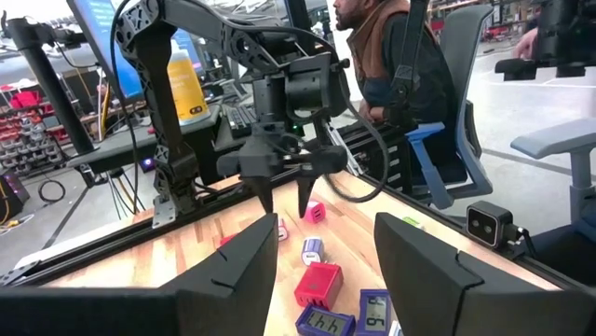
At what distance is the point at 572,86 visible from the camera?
3.057m

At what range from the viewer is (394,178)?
2.817ft

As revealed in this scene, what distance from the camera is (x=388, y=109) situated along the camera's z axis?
840 millimetres

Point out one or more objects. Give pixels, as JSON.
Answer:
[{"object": "person", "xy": [391, 64]}]

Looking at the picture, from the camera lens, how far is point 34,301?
0.035 metres

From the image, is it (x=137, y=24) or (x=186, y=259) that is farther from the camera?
(x=186, y=259)

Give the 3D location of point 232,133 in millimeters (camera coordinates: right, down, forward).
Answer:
(-224, -121, 990)

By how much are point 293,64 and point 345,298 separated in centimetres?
30.4

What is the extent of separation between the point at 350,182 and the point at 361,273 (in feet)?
0.915

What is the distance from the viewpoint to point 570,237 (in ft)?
2.083

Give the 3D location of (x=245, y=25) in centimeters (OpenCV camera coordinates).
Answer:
(-7.0, -18.2, 37.8)

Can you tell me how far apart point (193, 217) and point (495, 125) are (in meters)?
2.922

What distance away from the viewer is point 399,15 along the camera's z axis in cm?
103.0

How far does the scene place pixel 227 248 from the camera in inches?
2.97

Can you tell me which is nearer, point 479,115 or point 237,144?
point 237,144

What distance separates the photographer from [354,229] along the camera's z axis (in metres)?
0.511

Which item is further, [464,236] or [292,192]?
[292,192]

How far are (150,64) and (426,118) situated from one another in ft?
2.882
